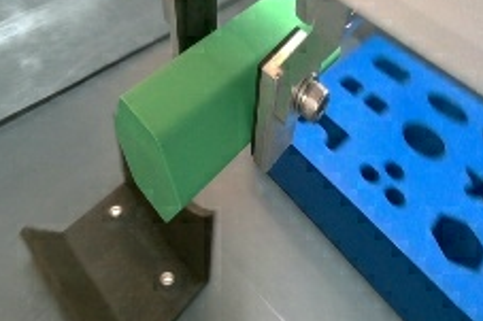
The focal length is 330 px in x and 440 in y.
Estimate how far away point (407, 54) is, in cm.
43.5
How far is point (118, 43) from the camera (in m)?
0.458
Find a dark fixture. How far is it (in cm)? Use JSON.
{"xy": [120, 279], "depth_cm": 28.4}
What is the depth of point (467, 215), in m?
0.291
